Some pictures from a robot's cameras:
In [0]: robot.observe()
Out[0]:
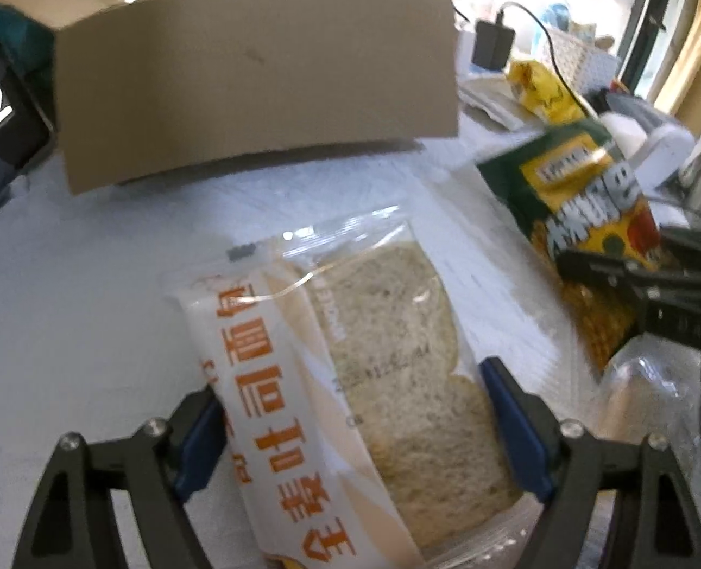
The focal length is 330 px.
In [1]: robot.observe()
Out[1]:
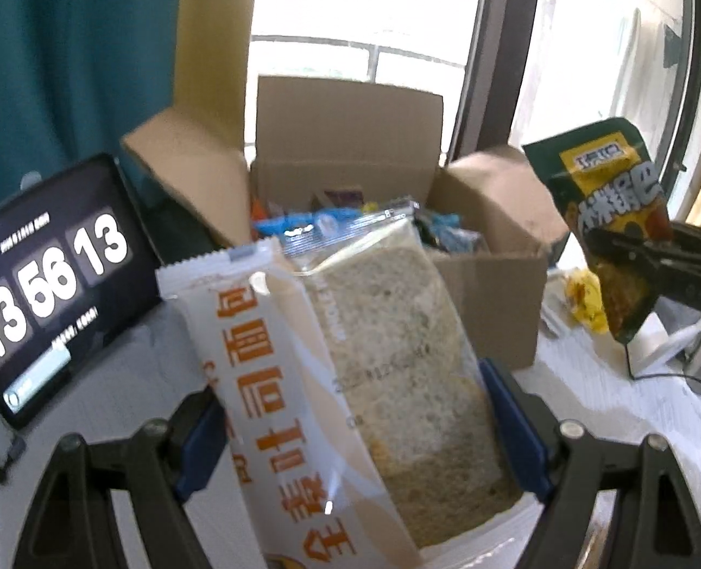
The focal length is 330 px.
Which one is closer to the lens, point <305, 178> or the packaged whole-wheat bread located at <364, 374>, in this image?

packaged whole-wheat bread located at <364, 374>

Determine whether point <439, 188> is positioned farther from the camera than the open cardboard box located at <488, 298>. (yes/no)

Yes.

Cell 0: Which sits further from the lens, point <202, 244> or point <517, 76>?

point <517, 76>

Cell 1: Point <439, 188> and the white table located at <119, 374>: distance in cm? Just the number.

46.5

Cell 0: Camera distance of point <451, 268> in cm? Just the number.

17.7

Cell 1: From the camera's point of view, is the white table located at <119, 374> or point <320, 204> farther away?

point <320, 204>

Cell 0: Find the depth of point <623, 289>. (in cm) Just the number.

12.5

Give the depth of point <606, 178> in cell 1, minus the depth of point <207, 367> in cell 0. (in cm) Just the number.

9.3

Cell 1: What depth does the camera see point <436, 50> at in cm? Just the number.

162.7

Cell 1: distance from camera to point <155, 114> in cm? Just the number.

24.5

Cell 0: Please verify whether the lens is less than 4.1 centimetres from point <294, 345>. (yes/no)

No.

